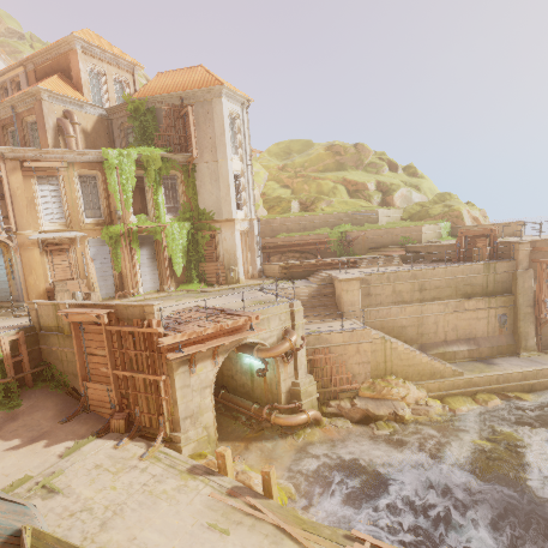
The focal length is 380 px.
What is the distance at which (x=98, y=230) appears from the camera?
23544mm

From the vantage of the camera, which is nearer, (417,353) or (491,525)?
(491,525)

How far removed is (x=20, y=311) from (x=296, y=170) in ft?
99.8

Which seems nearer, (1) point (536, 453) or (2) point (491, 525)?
(2) point (491, 525)

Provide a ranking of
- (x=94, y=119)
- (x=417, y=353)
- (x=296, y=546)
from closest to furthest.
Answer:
(x=296, y=546)
(x=417, y=353)
(x=94, y=119)

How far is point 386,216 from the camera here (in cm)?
3349

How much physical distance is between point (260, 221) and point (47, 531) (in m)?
25.6

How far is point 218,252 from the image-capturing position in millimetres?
27142

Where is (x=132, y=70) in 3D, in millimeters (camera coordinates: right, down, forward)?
(-10895, -15429, 30114)

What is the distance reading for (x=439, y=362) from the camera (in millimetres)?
21463

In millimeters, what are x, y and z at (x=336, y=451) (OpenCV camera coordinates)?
(2892, 8346, 17528)

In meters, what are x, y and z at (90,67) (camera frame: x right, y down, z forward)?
(-12.80, -14.19, 27.17)

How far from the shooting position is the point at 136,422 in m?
14.7

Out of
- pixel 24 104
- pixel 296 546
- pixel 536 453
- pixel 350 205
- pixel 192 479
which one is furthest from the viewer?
pixel 350 205

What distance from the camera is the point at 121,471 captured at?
1258 cm

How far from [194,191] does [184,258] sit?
4.68 metres

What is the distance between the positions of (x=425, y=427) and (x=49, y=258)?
2280 cm

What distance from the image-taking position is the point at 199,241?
27.1 meters

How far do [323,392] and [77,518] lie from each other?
1309 cm

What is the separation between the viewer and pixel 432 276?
24038 mm

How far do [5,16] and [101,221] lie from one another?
55.9 meters

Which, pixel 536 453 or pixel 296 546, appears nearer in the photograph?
pixel 296 546

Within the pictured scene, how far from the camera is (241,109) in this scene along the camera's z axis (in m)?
28.5
